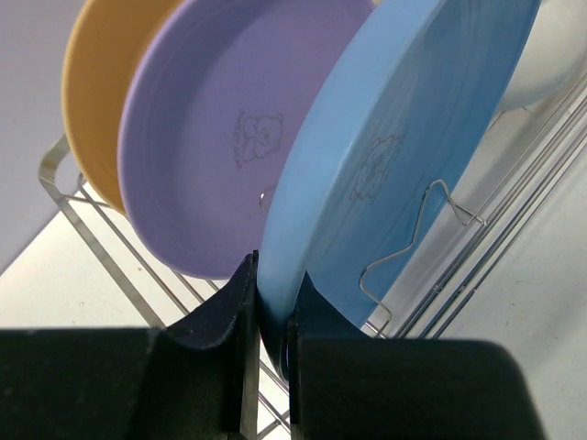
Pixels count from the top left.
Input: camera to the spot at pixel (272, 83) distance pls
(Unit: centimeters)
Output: 21.5cm
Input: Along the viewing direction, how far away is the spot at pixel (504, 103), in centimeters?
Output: 25.6cm
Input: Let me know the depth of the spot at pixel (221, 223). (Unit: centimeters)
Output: 23.9cm
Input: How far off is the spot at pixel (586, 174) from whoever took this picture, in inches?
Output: 10.4in
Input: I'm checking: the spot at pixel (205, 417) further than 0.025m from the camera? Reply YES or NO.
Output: YES
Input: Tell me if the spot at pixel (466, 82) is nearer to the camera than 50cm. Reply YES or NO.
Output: YES
